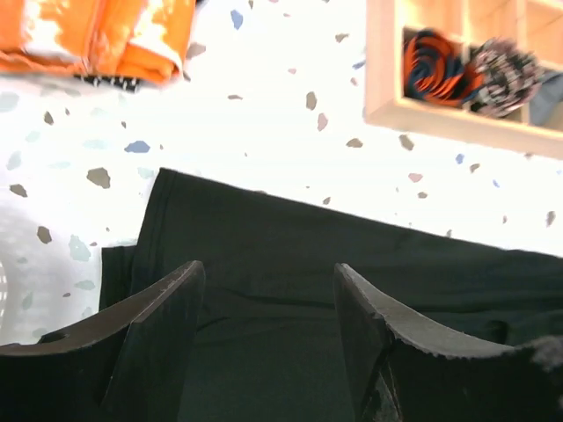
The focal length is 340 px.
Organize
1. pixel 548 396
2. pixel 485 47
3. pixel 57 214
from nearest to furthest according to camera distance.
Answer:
pixel 548 396 < pixel 57 214 < pixel 485 47

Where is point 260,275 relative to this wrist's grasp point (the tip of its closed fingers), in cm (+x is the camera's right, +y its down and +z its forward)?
(-1.5, 2.9, 15.0)

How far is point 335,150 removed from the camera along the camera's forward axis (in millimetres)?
338

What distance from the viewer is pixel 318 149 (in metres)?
0.332

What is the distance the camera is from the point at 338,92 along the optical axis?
1.136ft

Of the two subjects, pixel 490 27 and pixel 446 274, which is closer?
pixel 446 274

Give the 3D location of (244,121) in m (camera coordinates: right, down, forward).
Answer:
(-0.039, -0.084, 0.313)

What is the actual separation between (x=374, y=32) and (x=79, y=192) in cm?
31.5

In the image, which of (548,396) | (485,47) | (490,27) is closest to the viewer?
(548,396)

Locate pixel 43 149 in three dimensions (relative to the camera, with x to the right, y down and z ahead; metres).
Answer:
(-0.189, -0.050, 0.263)

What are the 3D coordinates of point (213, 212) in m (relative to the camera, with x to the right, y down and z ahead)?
(-0.063, -0.001, 0.294)

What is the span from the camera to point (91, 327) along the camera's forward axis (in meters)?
0.079

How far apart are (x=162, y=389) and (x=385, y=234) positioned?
277 mm

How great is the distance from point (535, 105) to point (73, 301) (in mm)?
482

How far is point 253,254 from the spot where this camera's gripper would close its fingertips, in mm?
153

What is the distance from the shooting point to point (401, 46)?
31.0cm

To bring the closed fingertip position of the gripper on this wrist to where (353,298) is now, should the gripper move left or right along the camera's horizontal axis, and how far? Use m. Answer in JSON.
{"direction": "right", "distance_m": 0.030}

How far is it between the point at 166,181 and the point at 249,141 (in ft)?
0.268

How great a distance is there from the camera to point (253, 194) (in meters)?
0.306

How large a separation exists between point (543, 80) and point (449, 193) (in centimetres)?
16.1

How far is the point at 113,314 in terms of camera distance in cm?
8.8

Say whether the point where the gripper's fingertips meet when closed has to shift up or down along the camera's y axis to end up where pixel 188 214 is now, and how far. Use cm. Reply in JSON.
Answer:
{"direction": "up", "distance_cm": 2.4}

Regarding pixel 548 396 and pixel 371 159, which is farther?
pixel 371 159

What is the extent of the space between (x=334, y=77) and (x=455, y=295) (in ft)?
0.832

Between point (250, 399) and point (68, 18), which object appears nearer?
point (68, 18)

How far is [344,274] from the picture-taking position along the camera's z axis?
128 millimetres

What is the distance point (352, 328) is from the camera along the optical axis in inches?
4.41
